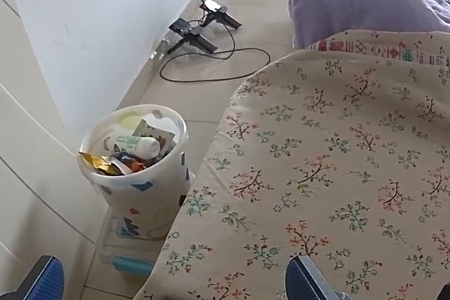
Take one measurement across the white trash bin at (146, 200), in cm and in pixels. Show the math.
Actual size ~ 16.7 cm
Edges: (104, 198), (188, 141)
Size in pixels = sqrt((188 - 104)**2 + (198 - 141)**2) = 102 px
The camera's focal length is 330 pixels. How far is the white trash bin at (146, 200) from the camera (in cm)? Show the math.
Distance from the camera = focal length * actual size / size in pixels = 330 * 16.7 / 102 = 54.0 cm
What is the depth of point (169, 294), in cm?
34.6
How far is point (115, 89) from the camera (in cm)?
101.6
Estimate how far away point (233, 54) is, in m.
1.36
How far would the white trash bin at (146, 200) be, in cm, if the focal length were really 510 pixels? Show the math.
Distance from the camera = focal length * actual size / size in pixels = 510 * 16.7 / 102 = 83.5 cm
